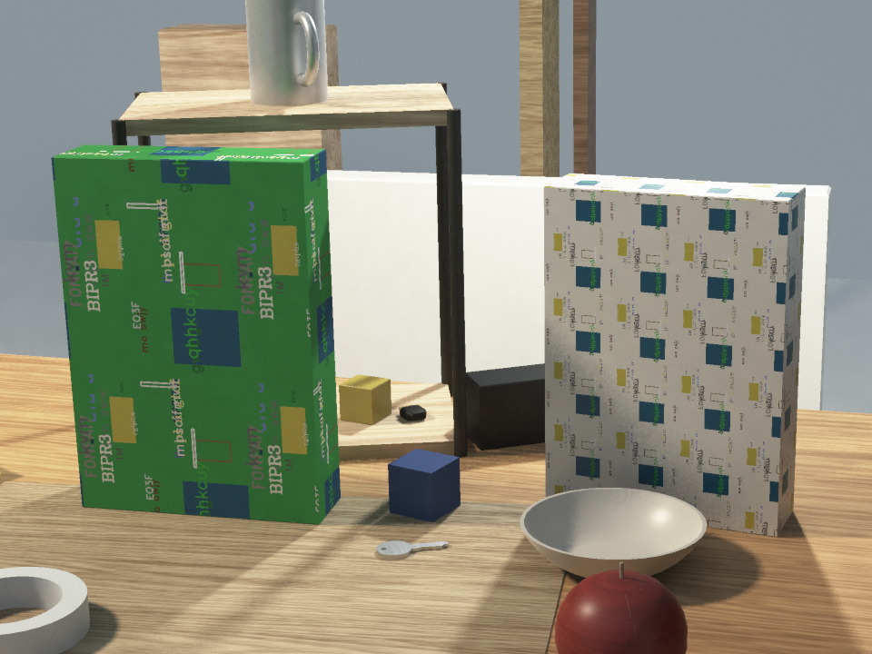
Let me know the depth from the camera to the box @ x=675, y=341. 125 cm.
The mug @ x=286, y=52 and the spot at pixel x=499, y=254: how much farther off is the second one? 112 cm.
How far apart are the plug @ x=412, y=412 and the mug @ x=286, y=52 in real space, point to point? 34 cm.
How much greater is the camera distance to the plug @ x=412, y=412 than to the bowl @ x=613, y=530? 24 cm.
